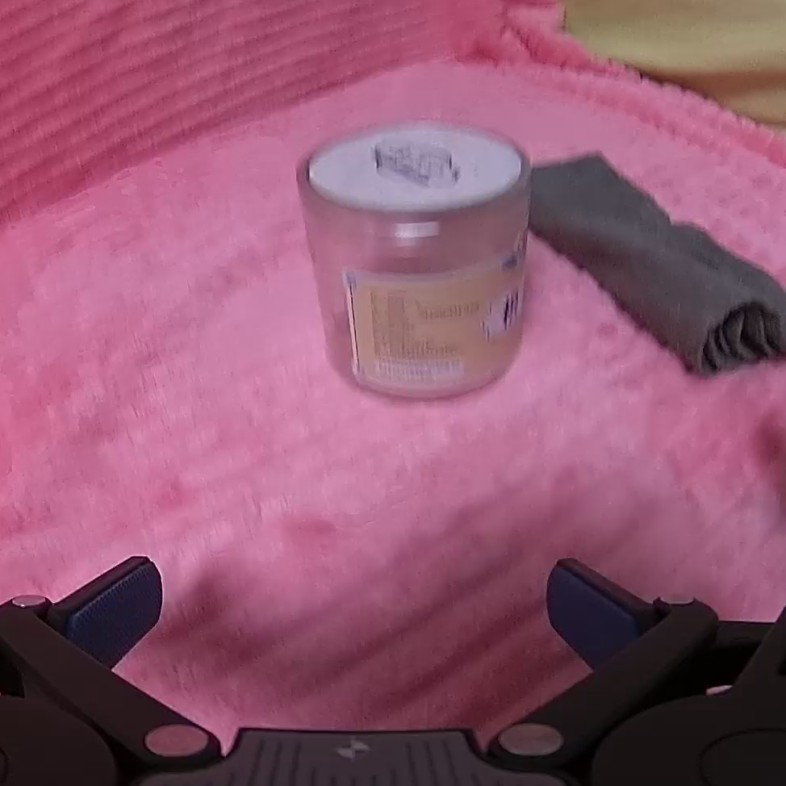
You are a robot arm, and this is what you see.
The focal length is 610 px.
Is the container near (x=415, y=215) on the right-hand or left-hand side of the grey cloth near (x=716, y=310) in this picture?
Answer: Left.
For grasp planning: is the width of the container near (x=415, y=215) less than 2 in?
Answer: No.
